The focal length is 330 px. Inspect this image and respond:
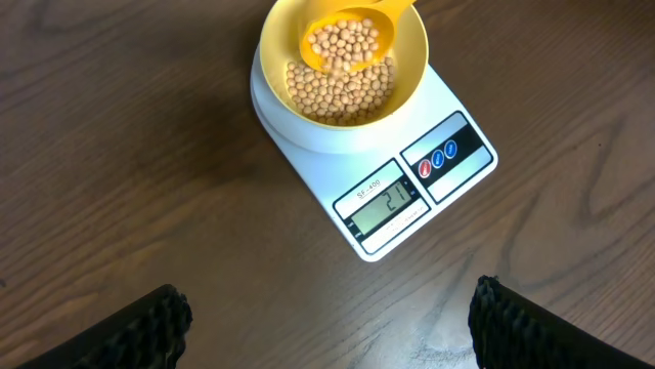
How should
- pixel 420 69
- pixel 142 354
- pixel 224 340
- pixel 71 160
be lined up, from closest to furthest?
pixel 142 354, pixel 420 69, pixel 224 340, pixel 71 160

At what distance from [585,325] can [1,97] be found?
22.60 inches

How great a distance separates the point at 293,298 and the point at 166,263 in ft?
0.380

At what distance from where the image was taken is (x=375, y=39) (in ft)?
0.807

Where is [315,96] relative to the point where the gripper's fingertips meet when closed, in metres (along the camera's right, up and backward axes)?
(-0.011, 0.104, -0.170)

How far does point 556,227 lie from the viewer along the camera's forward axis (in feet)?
0.986

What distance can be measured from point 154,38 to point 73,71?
83 millimetres

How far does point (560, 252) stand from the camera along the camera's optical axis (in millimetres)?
297

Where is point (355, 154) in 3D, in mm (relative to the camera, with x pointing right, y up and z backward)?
(22, 26, -284)

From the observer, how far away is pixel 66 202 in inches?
11.74

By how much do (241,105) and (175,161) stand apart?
80mm

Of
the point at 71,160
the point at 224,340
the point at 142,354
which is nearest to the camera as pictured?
the point at 142,354

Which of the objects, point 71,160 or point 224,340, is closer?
point 224,340

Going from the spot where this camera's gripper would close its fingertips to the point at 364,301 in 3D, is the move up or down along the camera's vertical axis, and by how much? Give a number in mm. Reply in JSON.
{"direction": "down", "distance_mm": 68}

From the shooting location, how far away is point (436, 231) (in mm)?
298

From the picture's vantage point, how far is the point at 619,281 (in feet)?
0.965

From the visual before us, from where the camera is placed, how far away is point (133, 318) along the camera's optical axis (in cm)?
7.2

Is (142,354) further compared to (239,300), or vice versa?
(239,300)

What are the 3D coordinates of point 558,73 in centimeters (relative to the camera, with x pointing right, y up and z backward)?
(22.4, 10.9, -32.3)

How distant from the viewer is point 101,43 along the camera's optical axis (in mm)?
322

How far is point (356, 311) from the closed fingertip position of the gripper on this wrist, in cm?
20.8

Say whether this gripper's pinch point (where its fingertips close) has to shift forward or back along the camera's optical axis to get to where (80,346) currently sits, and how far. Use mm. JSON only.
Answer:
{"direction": "back", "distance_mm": 35}

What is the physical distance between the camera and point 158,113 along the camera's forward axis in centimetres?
31.2

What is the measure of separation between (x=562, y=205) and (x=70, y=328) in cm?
44.9

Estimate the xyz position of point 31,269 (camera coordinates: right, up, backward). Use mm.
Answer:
(-263, -74, -289)

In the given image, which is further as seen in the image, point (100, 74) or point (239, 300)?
point (100, 74)

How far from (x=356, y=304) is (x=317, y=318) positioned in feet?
0.116
